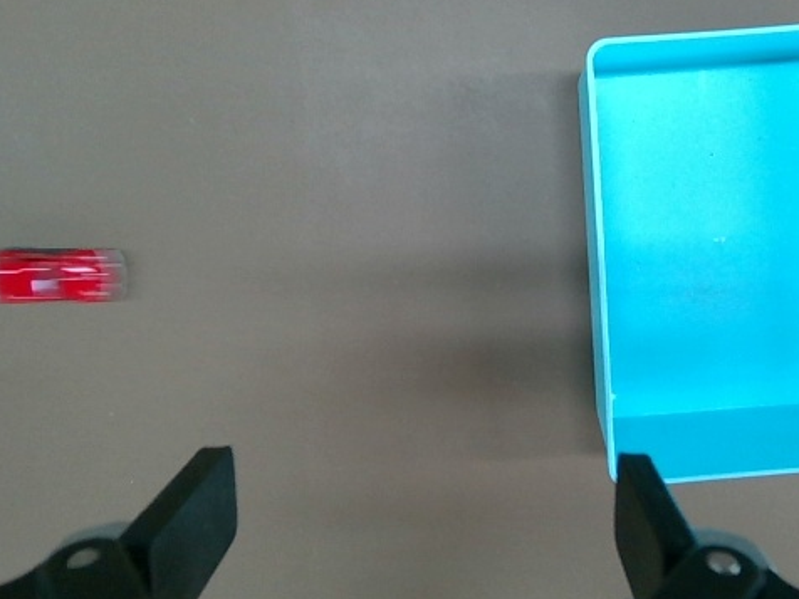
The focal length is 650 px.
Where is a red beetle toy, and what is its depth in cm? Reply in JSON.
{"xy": [24, 272], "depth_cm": 53.3}
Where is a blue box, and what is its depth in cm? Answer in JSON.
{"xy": [766, 161], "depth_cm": 54.2}
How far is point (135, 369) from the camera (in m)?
0.566
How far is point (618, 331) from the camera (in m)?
0.561
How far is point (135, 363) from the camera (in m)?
0.565
